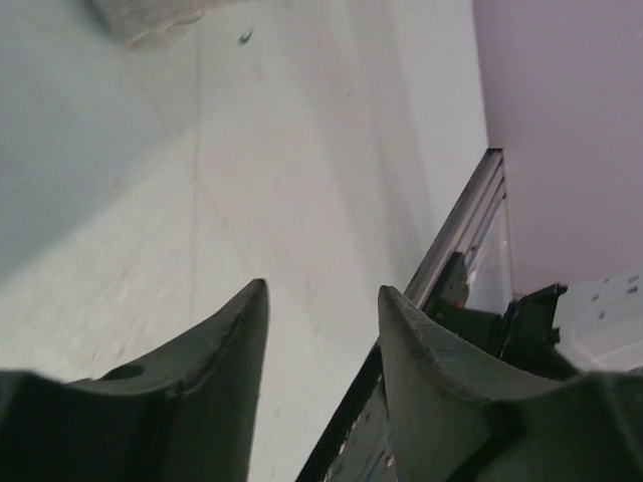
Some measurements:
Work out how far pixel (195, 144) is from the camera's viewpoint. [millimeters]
202
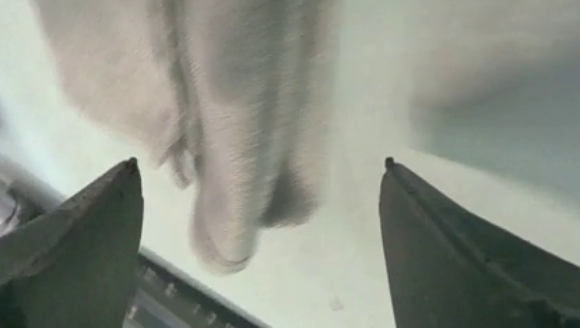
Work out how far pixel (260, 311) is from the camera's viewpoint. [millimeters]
319
